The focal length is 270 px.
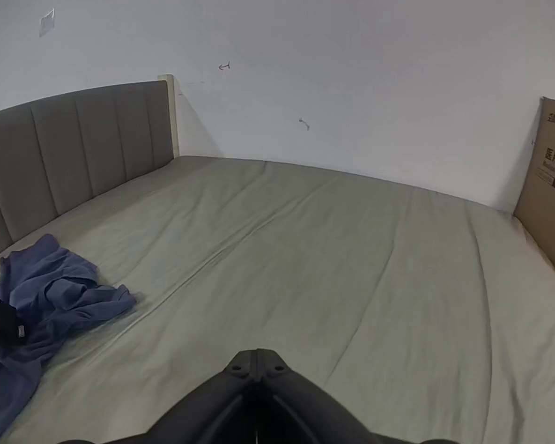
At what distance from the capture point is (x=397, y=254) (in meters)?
0.51

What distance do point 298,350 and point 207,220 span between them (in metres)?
0.39

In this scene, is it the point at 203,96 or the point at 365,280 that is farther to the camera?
the point at 203,96

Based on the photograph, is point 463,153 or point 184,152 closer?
point 463,153

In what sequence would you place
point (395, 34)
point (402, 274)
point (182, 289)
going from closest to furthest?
point (182, 289) → point (402, 274) → point (395, 34)

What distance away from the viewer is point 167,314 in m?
0.34

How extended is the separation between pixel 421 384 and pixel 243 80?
3.551ft

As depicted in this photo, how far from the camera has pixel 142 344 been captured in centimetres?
29.4

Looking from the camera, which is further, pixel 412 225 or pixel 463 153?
pixel 463 153

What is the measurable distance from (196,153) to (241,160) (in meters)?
0.26

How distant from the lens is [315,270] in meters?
0.46

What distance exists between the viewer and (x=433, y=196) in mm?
857

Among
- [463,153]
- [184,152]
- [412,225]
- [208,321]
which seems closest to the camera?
[208,321]

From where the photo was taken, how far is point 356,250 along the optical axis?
521 millimetres

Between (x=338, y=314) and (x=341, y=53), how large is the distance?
2.870ft

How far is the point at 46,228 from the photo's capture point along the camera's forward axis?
0.55 m

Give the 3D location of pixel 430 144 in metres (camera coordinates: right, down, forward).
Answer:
(0.565, -0.291, 0.864)

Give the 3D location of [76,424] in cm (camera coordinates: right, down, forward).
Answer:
(-22.0, 22.1, 17.6)

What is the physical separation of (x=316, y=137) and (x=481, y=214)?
0.67 m

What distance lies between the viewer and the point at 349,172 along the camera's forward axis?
1.01 meters

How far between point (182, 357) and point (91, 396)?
0.13 meters

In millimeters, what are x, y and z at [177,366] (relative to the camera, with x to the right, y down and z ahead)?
(-119, 173, 274)

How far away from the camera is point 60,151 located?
0.59 metres
